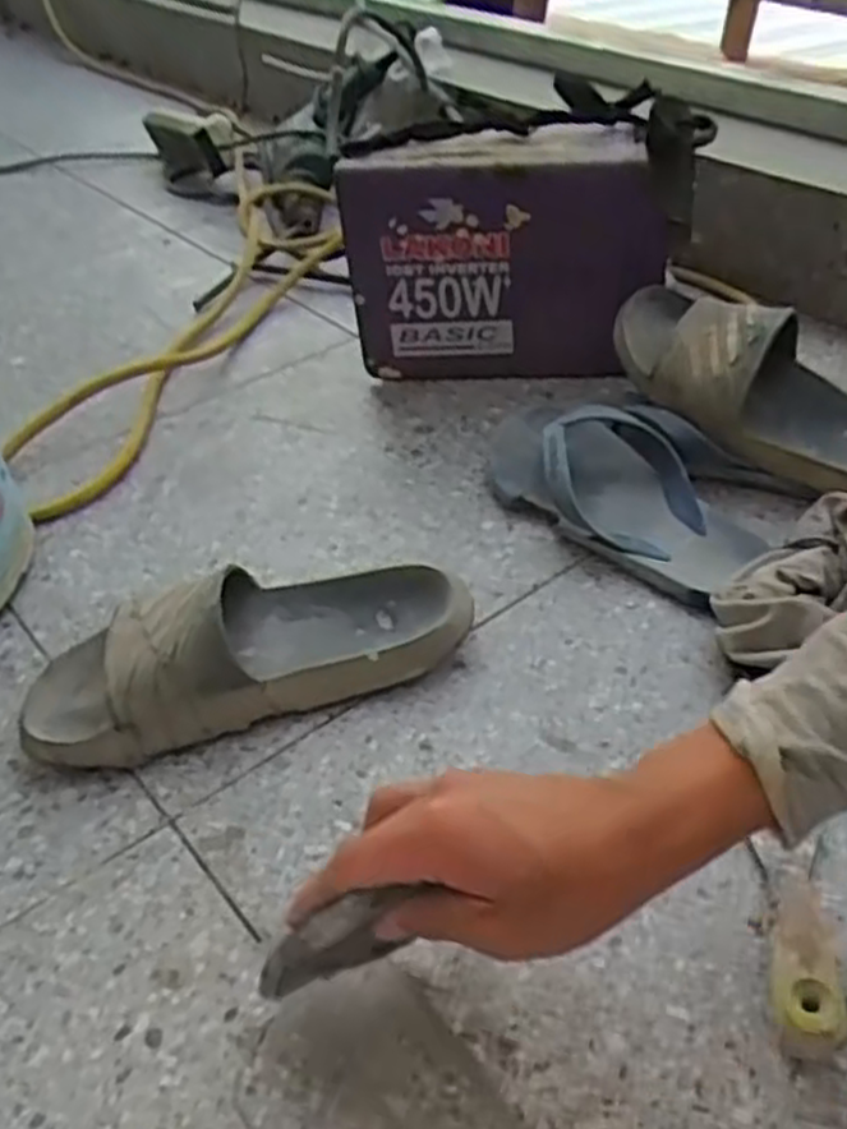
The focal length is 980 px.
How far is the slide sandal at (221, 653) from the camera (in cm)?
59.6
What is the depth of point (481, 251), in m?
0.811
